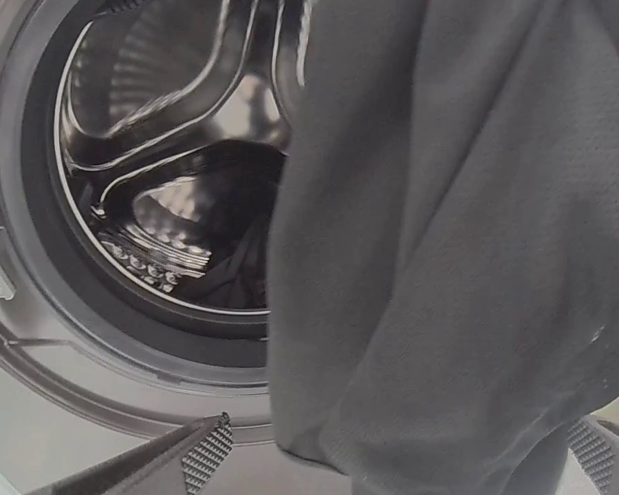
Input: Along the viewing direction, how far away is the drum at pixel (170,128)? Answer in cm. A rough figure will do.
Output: 43
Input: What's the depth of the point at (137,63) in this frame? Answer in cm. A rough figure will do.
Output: 40
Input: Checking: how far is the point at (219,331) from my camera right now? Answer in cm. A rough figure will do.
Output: 31
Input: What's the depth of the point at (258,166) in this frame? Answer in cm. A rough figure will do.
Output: 49
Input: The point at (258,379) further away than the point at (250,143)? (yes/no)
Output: no
